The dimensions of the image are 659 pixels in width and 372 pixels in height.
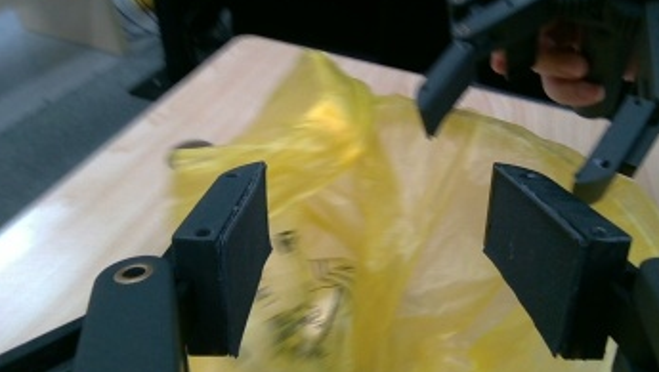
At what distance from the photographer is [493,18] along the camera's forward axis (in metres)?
0.18

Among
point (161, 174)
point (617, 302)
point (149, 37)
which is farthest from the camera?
point (149, 37)

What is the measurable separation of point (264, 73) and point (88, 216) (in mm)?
263

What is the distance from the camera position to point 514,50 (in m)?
0.20

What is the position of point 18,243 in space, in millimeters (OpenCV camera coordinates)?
(-239, 44, 323)

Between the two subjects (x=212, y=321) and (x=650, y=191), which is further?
(x=650, y=191)

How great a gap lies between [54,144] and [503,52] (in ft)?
4.97

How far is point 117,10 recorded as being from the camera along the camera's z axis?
5.677ft

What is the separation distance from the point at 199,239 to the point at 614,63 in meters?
0.21

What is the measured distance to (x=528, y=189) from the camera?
3.40 inches

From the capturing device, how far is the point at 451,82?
0.17 meters

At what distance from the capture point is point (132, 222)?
0.34 meters

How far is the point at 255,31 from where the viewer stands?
1471 millimetres

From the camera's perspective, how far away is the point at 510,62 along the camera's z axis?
0.21 metres

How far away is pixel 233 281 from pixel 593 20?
0.19m

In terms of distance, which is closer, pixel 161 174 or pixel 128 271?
pixel 128 271

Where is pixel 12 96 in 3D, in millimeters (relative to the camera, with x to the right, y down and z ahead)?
(-1166, -331, 1526)

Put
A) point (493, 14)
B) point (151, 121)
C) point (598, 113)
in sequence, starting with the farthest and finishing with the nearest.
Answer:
point (151, 121) → point (598, 113) → point (493, 14)

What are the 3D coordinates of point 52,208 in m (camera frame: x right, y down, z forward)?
(-0.230, 0.019, 0.349)

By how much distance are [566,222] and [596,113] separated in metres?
0.20

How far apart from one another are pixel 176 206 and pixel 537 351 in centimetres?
29.1

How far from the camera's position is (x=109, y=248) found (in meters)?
0.32
